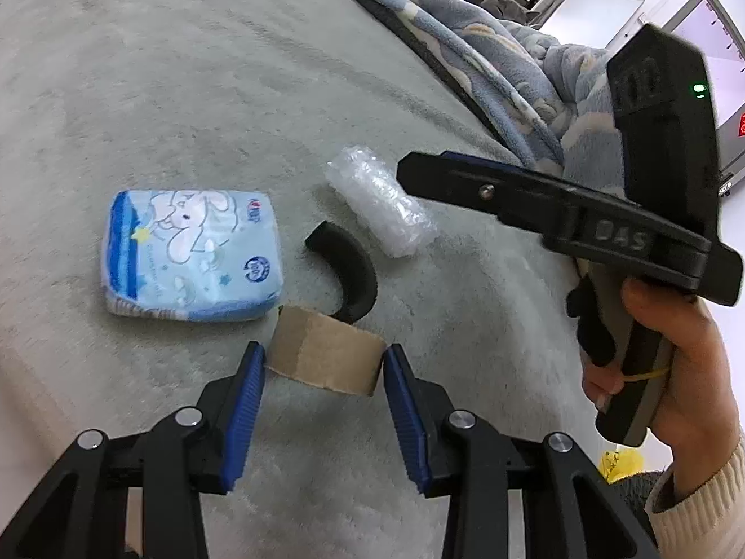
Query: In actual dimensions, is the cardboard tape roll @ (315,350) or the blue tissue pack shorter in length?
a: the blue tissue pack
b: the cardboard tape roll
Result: b
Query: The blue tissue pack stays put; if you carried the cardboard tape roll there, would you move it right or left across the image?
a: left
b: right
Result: a
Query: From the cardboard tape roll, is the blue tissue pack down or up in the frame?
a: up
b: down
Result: a
